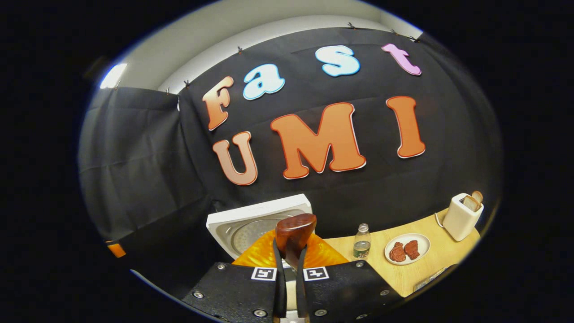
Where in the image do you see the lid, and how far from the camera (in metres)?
(251, 224), 0.262 metres

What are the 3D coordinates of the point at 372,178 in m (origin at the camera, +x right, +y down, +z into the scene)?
(0.347, 0.068, 0.531)

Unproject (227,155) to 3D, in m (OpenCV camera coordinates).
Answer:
(-0.342, -0.054, 0.743)

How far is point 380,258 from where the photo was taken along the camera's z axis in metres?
0.344

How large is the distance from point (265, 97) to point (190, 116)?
2.037 feet

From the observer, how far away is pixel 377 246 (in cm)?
42.2

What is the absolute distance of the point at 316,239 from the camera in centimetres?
11.1

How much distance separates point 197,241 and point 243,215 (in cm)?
72.2

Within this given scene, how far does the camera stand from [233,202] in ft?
2.870

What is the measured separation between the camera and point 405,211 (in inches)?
19.50

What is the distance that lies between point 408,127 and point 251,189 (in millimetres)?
846

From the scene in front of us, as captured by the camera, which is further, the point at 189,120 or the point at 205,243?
the point at 189,120

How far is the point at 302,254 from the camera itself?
8.8 cm

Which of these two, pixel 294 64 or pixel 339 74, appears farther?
pixel 294 64

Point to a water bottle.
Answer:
[360,246]

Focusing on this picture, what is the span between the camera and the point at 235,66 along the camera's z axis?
24.25 inches

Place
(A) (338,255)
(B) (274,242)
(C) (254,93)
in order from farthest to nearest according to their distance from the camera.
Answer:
(C) (254,93) > (B) (274,242) > (A) (338,255)

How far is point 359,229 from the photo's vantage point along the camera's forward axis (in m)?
0.354

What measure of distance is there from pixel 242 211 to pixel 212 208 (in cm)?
76.3
